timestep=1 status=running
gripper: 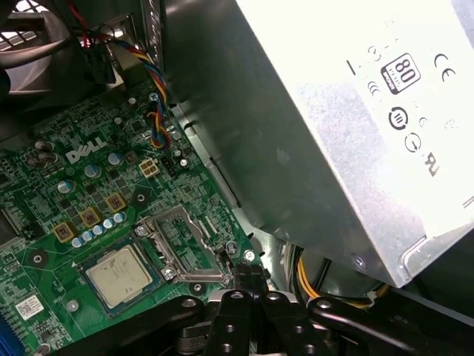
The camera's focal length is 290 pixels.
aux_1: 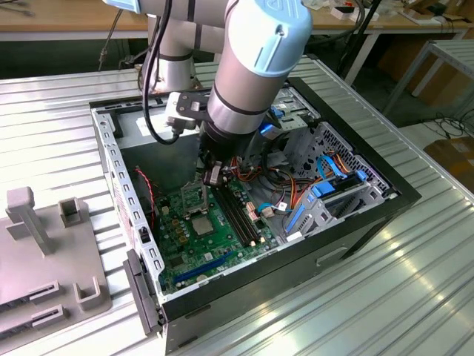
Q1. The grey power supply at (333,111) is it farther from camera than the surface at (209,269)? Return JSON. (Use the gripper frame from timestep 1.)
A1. {"answer": false}

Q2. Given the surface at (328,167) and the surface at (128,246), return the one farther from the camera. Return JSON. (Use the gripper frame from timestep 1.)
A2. {"answer": "surface at (128,246)"}

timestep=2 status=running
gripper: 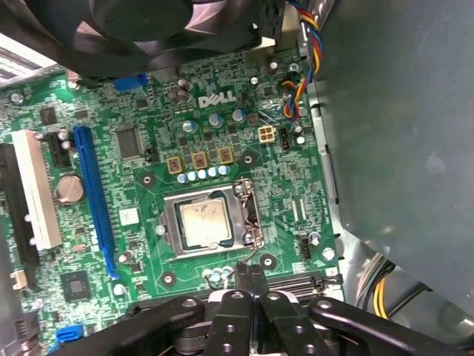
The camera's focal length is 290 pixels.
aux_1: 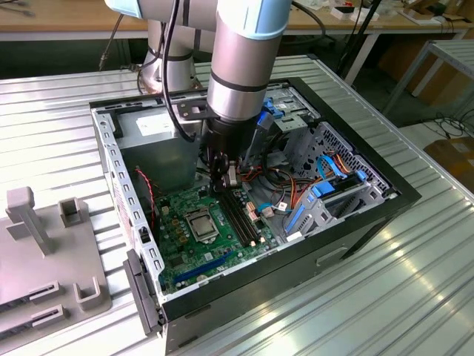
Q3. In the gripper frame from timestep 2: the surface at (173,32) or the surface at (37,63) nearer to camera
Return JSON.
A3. {"answer": "surface at (173,32)"}

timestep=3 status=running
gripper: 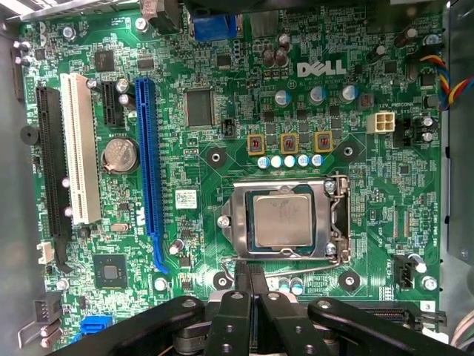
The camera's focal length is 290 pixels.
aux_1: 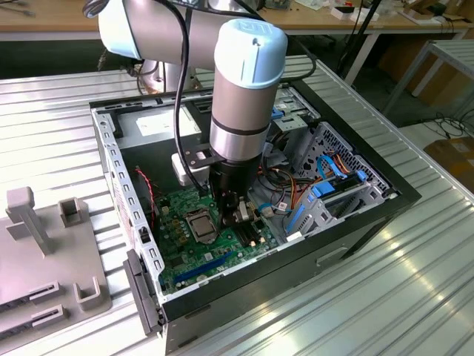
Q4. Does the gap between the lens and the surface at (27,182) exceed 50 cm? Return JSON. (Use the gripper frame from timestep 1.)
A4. {"answer": false}

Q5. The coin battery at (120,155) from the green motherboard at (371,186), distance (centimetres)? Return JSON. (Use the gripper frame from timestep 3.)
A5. {"answer_cm": 15}

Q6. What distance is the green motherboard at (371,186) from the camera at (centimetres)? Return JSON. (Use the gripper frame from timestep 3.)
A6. {"answer_cm": 17}

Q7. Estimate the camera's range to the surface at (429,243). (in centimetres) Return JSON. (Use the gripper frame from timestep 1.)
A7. {"answer_cm": 8}

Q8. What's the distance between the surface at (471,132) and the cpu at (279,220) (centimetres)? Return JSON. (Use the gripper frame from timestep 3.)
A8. {"answer_cm": 11}

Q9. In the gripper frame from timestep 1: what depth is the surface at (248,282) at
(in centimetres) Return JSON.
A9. {"answer_cm": 14}

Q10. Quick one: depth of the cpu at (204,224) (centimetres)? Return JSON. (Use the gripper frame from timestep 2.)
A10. {"answer_cm": 21}

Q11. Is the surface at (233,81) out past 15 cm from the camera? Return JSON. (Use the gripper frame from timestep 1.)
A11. {"answer": false}

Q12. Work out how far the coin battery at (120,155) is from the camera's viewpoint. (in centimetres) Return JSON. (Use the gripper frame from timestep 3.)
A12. {"answer_cm": 17}

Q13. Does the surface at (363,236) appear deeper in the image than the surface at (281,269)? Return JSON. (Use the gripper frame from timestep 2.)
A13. {"answer": false}

